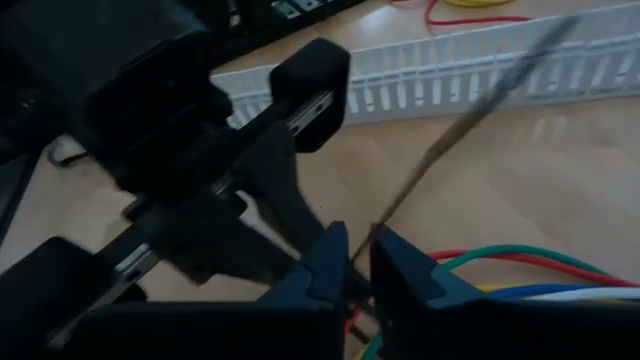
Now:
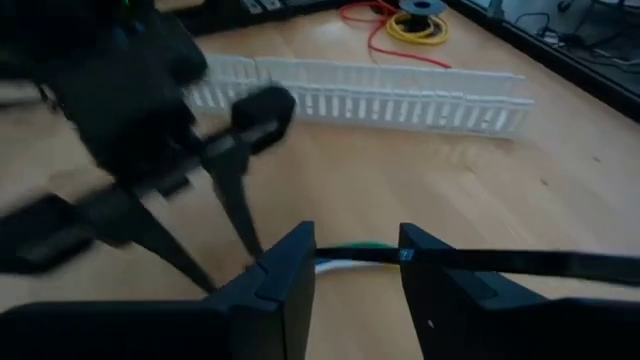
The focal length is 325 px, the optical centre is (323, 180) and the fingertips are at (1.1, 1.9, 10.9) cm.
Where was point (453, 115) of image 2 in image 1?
[568, 75]
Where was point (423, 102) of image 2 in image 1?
[521, 66]
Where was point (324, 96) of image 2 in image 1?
[386, 85]
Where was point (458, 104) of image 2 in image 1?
[575, 58]
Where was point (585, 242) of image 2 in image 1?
out of view
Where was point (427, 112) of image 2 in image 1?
[528, 78]
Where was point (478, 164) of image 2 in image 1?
[621, 133]
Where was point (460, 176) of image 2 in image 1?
[597, 154]
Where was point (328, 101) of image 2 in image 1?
[392, 91]
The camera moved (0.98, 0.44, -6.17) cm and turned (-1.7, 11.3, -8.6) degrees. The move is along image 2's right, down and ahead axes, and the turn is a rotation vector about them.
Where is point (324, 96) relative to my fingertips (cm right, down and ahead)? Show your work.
Same point in image 1: (386, 85)
Lens distortion: small
With the camera's turn undone = (386, 85) rotated by (1.7, -11.3, 8.6) degrees = (336, 82)
Shift in y = 82 - 96 = -14 px
Pixels from centre = 82 - 180 = -98 px
Depth = (focal length × move down - pixels from centre × move ahead) / shift = (325 × 0.44 - (-98) × (-6.17)) / (-14) = (143 - 604.66) / (-14) = -461.66 / (-14) = 33.0 cm
Right of the camera = (x - centre x) × depth / focal length = (324 - 323) × 33.0 / 325 = 0.1 cm
Down from the camera = (y - centre y) × depth / focal length = (96 - 180) × 33.0 / 325 = -8.5 cm
Offset = (right, down, depth) - fingertips = (0.1, -8.5, 33.0) - (1.1, 1.9, 10.9) = (-1.0, -10.4, 22.1) cm
Between the fingers? no
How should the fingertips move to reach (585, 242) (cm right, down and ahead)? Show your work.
Same point in image 1: out of view, so can't triangulate
Depth ≈ 26.6 cm
Right of the camera ≈ 21.8 cm
Down from the camera ≈ 5.2 cm
Offset = (right, down, depth) - fingertips = (21.8, 5.2, 26.6) - (1.1, 1.9, 10.9) = (20.7, 3.3, 15.7) cm
Between the fingers? no
